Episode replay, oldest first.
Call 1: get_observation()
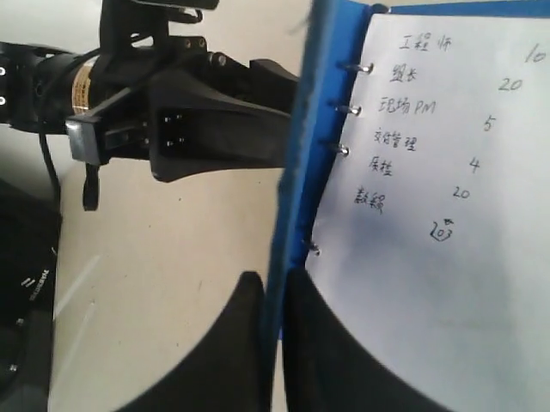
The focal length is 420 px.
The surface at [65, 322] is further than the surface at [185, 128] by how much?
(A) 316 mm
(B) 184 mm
A
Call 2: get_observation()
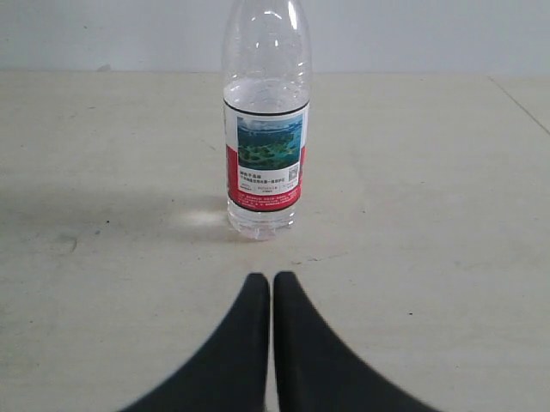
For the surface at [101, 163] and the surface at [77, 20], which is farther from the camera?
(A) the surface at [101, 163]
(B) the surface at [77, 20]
B
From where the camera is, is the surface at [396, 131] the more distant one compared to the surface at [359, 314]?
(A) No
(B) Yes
B
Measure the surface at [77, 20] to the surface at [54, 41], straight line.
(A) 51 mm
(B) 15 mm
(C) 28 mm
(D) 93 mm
A
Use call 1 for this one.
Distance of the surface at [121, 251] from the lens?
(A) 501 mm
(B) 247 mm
A
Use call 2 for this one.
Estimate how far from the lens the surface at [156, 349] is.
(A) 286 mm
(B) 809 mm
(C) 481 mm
A
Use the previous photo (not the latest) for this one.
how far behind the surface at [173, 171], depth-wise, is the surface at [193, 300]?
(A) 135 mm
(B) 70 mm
A
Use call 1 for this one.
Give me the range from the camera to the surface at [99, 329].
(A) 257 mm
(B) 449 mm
B
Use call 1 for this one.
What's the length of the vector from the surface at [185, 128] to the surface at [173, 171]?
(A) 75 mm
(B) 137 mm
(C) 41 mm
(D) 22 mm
D
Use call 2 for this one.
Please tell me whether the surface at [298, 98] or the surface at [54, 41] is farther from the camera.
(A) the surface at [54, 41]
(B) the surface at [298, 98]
A
